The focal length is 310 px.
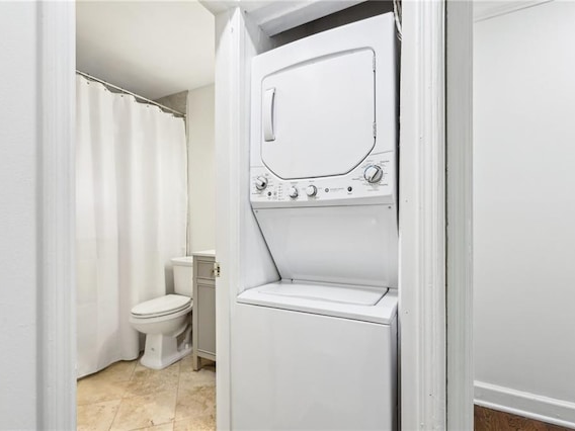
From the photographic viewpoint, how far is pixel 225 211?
1.42 metres

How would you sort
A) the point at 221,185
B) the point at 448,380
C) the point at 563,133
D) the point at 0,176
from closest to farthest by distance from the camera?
the point at 0,176 → the point at 448,380 → the point at 221,185 → the point at 563,133

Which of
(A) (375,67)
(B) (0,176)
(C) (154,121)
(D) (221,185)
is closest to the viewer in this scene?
(B) (0,176)

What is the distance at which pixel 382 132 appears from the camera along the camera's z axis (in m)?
1.17

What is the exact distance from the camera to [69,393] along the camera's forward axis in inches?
22.3

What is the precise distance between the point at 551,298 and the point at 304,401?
1.57m

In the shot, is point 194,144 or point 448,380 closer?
point 448,380

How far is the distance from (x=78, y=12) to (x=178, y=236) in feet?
6.30

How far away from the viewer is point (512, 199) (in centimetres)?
190

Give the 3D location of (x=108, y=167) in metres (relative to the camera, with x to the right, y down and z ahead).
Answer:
(-1.47, -0.40, 2.56)

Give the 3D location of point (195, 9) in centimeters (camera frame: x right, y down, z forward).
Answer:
(-58, -130, 197)

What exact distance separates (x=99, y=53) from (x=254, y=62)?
1720mm

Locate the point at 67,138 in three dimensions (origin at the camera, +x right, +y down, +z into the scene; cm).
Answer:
(-41, -14, 58)

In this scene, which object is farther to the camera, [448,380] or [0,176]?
[448,380]

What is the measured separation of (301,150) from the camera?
52.9 inches

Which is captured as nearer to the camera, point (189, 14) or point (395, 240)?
point (395, 240)

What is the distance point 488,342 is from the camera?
1.96m

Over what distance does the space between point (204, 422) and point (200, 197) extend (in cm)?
201

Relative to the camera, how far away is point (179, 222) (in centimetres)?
317

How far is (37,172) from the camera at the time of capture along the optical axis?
0.54 m

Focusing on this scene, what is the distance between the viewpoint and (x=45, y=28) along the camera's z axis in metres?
0.54

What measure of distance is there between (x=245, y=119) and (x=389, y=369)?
1.18 m

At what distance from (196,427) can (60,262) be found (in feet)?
5.50
